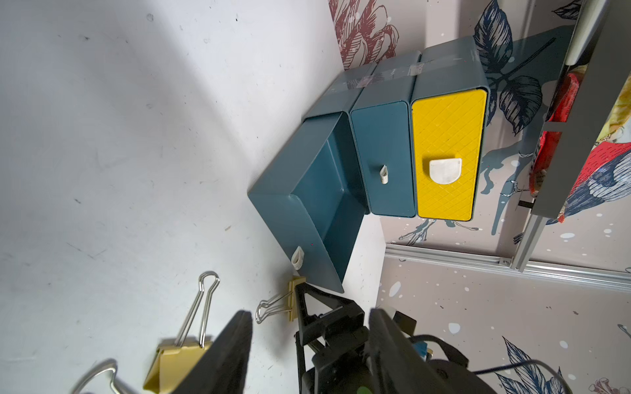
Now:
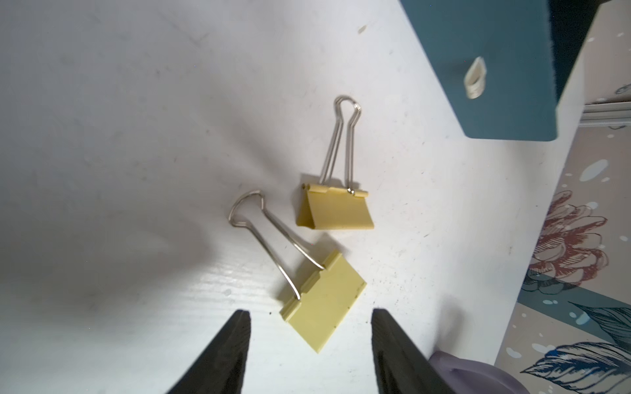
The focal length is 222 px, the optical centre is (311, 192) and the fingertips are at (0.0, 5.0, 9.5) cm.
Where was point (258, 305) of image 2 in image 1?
out of view
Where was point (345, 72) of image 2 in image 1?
[212, 255]
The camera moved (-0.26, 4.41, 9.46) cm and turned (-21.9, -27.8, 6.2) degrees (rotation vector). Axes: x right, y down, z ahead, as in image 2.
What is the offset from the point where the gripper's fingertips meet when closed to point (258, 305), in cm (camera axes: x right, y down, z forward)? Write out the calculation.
In image 1: out of view, so can't triangulate
Depth: about 13.4 cm
Right of the camera: about -3.2 cm
Down from the camera: about 6.4 cm
Offset = (right, down, depth) - fingertips = (-3.2, 6.4, 13.4) - (0.0, 5.0, 9.5) = (-3.2, 1.4, 3.9) cm
Between the fingers? no
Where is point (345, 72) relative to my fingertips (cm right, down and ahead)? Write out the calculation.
In image 1: (212, 255)
Lens distortion: small, but non-square pixels can throw off triangulation
Depth: about 14.0 cm
Right of the camera: about 2.2 cm
Down from the camera: about -7.1 cm
Offset = (right, down, depth) - fingertips = (2.2, -7.1, 14.0) - (0.0, 5.0, 9.5) = (2.2, -12.1, 4.5) cm
Between the fingers? no
